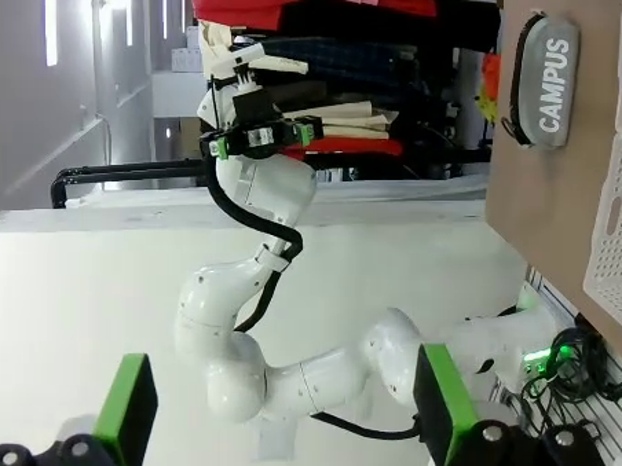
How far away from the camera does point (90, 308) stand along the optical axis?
189.3 cm

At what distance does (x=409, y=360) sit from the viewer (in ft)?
2.878

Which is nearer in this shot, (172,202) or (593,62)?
(593,62)

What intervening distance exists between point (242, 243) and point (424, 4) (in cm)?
112.5

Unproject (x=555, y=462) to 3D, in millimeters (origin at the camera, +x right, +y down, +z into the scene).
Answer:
(51, 48, 88)

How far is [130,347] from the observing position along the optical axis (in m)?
1.978

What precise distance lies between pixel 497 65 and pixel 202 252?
4.498 feet

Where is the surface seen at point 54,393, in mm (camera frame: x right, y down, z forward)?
(-1181, 759, 2025)

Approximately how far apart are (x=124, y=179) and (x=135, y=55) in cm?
339.5

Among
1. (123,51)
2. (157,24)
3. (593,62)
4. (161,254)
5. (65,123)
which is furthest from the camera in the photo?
(157,24)

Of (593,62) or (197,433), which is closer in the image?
(593,62)

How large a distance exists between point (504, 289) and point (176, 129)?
15.622ft

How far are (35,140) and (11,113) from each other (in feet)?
1.126

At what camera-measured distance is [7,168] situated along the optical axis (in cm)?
217.7

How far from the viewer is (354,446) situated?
7.650ft

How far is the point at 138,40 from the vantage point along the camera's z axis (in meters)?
4.896

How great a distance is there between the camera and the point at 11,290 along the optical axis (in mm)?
1822

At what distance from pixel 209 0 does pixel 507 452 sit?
1802mm

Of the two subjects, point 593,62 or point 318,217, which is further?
point 318,217

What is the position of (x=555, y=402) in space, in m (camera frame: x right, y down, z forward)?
(0.500, 0.345, 0.896)

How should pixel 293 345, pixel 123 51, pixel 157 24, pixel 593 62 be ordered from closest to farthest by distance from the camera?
pixel 593 62 → pixel 293 345 → pixel 123 51 → pixel 157 24

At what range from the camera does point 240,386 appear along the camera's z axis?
2.782ft

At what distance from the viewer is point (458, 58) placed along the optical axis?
2.750m
